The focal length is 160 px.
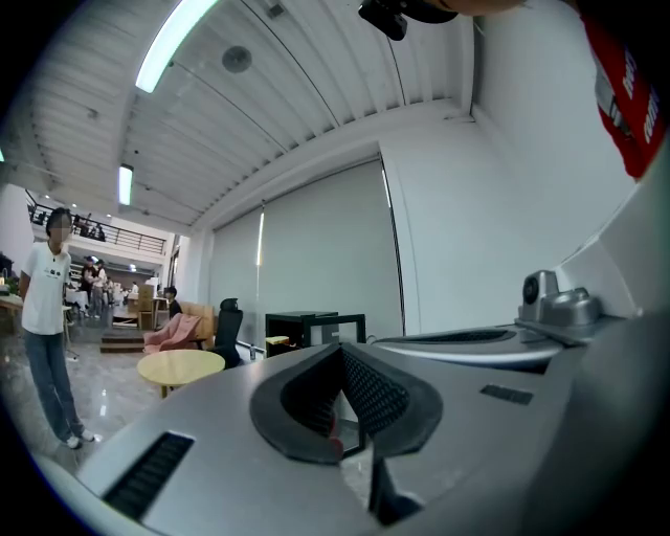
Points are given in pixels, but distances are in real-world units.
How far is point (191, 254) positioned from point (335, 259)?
148.52 inches

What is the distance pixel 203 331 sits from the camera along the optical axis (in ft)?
6.849

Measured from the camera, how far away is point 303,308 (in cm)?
160.4

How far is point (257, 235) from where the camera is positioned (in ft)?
7.045

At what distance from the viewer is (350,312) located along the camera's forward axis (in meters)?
1.379

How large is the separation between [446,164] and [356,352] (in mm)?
1504

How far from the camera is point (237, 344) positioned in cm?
204.1

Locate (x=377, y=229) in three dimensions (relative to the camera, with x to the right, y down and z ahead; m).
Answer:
(0.354, -0.323, 1.389)

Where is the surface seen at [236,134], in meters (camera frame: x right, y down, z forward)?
(-1.163, -1.500, 1.316)

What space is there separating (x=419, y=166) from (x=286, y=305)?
1.864 meters

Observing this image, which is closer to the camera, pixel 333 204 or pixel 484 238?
pixel 484 238

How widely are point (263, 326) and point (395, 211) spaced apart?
1938 mm

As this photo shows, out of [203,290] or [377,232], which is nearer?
[377,232]

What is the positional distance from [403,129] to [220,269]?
11.190 feet

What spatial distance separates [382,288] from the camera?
1292 mm

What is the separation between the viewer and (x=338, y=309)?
1.432m

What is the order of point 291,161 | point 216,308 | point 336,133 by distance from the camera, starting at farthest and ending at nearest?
1. point 216,308
2. point 291,161
3. point 336,133

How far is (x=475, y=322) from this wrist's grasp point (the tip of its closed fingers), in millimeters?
1114

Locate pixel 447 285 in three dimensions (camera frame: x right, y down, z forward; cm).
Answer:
(69.7, 12.5, 89.3)

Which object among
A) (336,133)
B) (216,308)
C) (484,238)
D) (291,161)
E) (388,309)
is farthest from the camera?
(216,308)

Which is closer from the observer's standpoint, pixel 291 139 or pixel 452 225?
pixel 452 225

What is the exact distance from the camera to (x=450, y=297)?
0.872m

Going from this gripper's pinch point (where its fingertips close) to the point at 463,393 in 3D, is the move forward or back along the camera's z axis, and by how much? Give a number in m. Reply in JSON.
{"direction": "back", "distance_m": 0.068}

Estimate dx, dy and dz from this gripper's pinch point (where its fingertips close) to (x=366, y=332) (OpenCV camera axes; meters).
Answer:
(0.238, 0.517, 1.175)

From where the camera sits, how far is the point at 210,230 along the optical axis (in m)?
2.878

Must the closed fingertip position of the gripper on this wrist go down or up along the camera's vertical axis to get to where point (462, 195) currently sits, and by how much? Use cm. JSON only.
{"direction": "up", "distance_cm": 56.2}

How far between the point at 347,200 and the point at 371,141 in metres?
0.653
